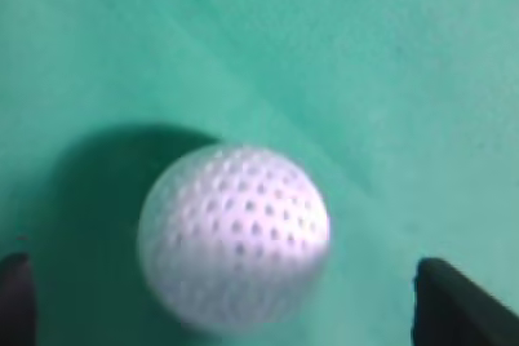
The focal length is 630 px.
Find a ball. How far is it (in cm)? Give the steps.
Pixel: (235, 227)
Endpoints: (138, 240), (329, 240)
Size in the image = 329 - 138 = 191 px
True size ≈ 4.3 cm
Depth = focal length × true size / size in the image = 630 × 4.3 / 191 = 14.2 cm
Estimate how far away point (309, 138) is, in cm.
16.9
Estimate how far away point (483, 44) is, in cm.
16.4
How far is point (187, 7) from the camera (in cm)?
16.8
